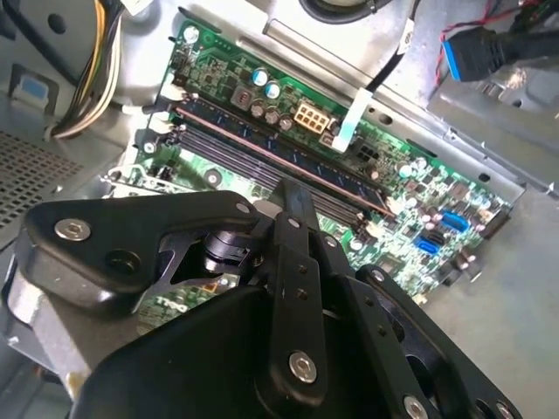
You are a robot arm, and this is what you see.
<question>I want to know how far point x=383, y=209 is from the camera. I need it in m.</question>
<answer>0.208 m</answer>
<question>distance from camera to point x=62, y=51 in m?</question>
<answer>0.200 m</answer>
<question>How far back from the lens is point x=351, y=56 in m?</question>
<answer>0.206 m</answer>
<question>Please determine how far apart point x=351, y=56 and point x=62, y=51 are. I need it in m.</question>
<answer>0.171 m</answer>
<question>For this photo, is point x=242, y=296 or point x=509, y=389 closer to the camera?</question>
<answer>point x=242, y=296</answer>
